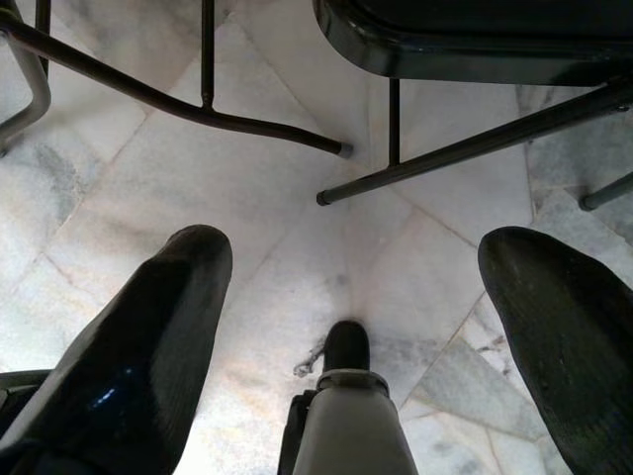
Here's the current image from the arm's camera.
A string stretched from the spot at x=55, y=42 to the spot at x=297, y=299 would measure 18 in.
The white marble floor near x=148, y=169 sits 27 in from the camera.
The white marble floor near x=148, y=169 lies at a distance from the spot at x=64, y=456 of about 27 in.
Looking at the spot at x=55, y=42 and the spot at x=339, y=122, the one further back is the spot at x=339, y=122.
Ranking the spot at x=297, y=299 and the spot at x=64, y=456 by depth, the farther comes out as the spot at x=297, y=299.
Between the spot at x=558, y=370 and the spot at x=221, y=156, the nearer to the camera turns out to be the spot at x=558, y=370.
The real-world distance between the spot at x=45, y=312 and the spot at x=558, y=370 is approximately 31 in.
